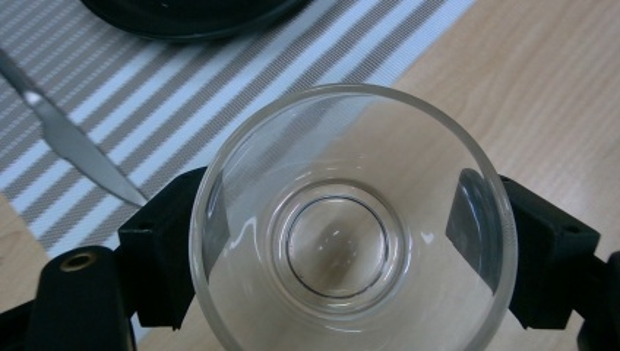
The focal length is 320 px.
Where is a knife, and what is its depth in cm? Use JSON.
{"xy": [72, 145], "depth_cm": 21.1}
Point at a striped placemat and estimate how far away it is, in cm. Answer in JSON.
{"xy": [158, 98], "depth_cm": 21.5}
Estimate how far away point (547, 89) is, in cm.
19.0
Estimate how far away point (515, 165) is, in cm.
18.2
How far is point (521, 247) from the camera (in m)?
0.074
